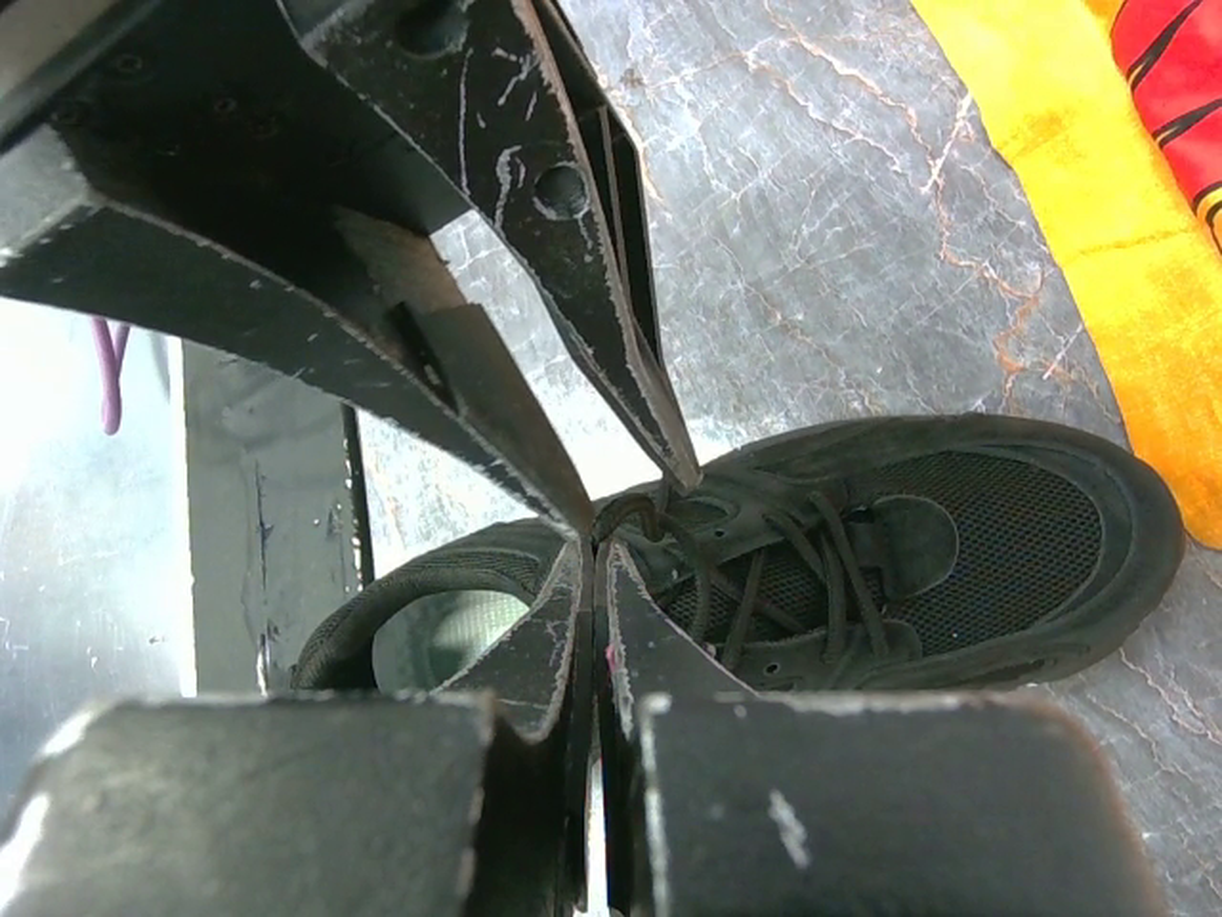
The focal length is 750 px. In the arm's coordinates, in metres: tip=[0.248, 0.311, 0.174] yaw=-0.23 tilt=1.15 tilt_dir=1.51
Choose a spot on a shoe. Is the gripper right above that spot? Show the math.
Shoe: pixel (974, 549)
Going straight down, the gripper lands at: (684, 588)
Error right in the image ≈ 0.076 m
Error up in the image ≈ 0.010 m
Image right, in the arm's axes = (cos(yaw), sin(yaw)) = (cos(-0.23), sin(-0.23)) = (0.974, -0.228)
Image up, in the arm's axes = (-sin(yaw), cos(yaw)) = (0.228, 0.974)
Move = error right × image right + error up × image up = 0.076 × (0.974, -0.228) + 0.010 × (0.228, 0.974) = (0.076, -0.008) m
New position = tip + move = (0.248, 0.311) + (0.076, -0.008) = (0.324, 0.303) m
Distance to move = √(0.076² + (-0.008)²) = 0.076 m
Lined up (within 0.02 m)? 0.076 ≥ 0.02, so no
